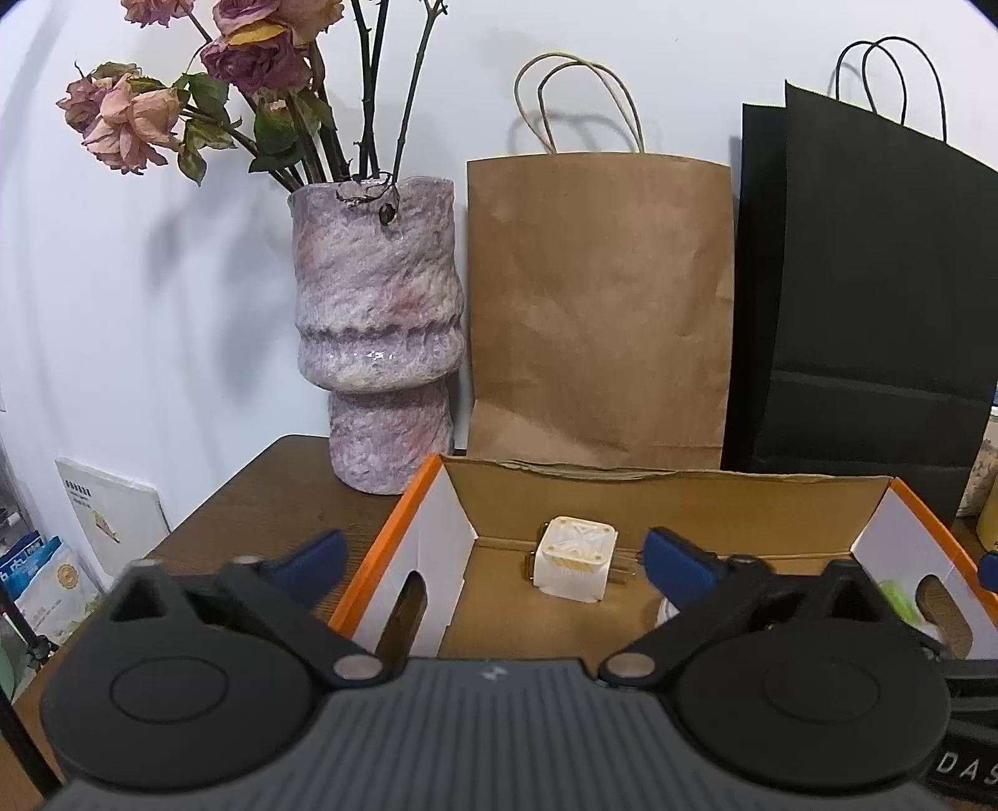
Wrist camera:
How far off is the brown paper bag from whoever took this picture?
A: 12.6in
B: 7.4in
A
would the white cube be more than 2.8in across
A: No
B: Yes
A
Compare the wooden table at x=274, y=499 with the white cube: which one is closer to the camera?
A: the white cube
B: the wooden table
A
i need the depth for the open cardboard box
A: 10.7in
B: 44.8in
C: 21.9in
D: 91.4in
A
